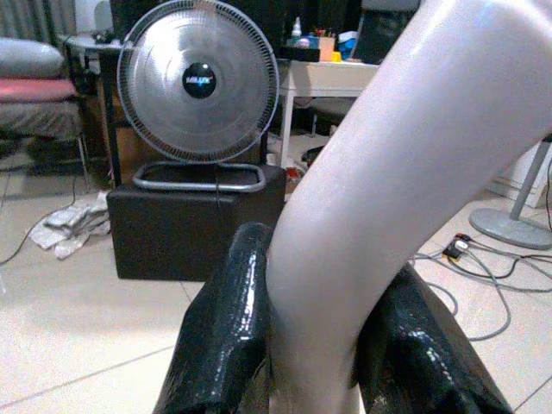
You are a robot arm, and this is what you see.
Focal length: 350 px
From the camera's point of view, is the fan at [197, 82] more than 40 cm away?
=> Yep
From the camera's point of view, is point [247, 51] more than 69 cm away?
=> Yep
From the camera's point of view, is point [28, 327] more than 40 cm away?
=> Yep
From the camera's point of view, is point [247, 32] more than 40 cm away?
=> Yep
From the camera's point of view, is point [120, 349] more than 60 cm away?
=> Yep
